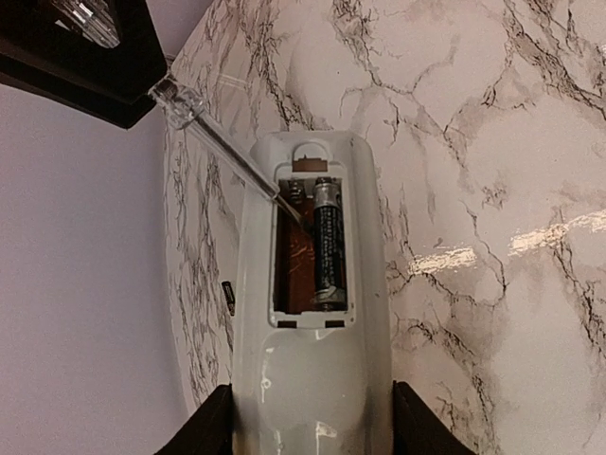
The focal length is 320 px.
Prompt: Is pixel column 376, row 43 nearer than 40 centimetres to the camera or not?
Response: yes

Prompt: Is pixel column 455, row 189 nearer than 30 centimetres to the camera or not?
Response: yes

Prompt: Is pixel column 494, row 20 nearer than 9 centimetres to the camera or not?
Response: no

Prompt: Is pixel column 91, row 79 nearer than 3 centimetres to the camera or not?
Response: no

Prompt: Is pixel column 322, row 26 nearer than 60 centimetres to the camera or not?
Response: yes

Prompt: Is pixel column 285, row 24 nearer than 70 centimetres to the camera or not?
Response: yes

